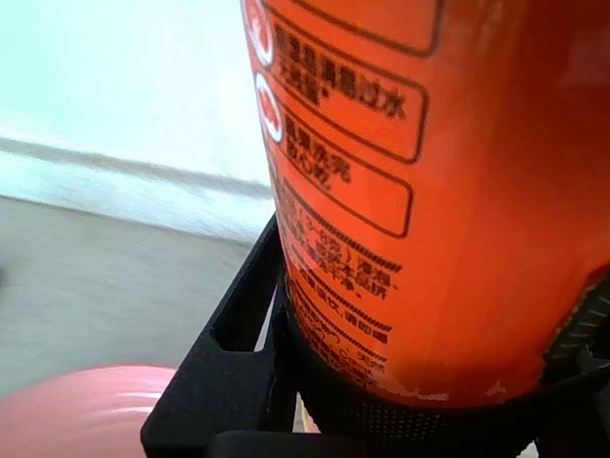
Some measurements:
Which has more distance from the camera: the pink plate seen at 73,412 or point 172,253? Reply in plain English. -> Point 172,253.
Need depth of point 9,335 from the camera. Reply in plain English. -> Close to 295 mm.
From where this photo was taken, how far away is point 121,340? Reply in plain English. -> Approximately 285 mm.
